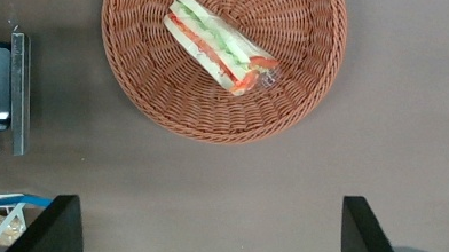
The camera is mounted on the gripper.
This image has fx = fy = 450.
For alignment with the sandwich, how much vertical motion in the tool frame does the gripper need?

up: 1.6 centimetres

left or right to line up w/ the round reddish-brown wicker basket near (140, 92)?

left

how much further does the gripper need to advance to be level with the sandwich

approximately 33.7 centimetres

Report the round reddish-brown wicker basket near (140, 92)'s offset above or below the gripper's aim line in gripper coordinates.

down: 5.3 centimetres

